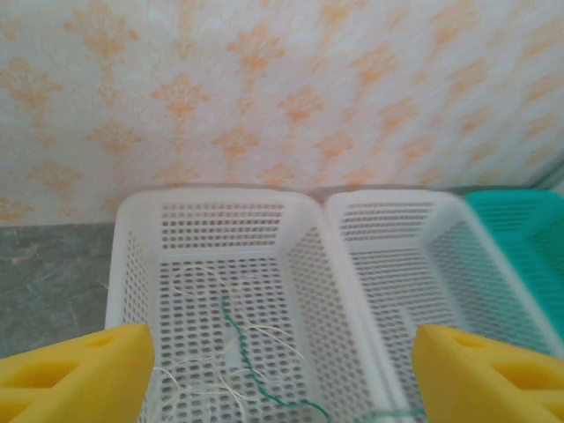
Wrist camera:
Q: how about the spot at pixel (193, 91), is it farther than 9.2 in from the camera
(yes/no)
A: yes
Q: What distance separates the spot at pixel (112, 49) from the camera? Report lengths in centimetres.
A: 32.1 cm
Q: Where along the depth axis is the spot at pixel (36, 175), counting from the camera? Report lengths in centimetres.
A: 41.2 cm
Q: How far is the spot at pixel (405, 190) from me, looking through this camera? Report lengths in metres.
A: 0.559 m
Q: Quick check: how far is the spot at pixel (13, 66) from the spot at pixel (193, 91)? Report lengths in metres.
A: 0.161 m
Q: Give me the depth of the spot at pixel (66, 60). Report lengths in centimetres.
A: 31.9 cm
